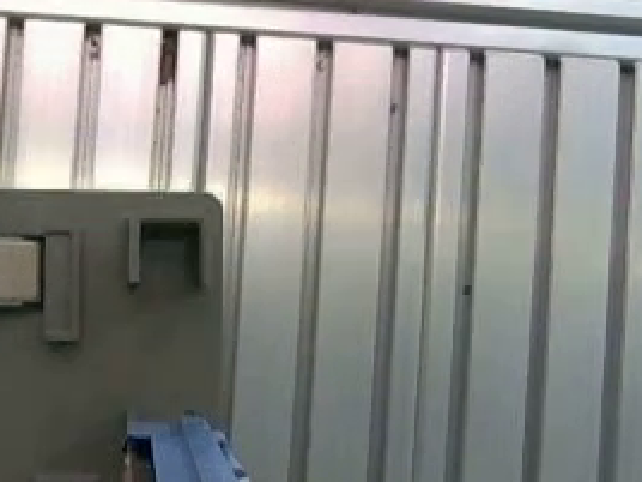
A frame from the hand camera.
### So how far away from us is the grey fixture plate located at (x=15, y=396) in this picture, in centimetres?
45

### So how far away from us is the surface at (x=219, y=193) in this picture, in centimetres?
49

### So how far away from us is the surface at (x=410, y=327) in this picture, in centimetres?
50

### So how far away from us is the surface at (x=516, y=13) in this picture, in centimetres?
53

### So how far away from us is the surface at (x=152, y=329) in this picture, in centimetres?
47

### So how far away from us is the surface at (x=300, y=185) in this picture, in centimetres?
50

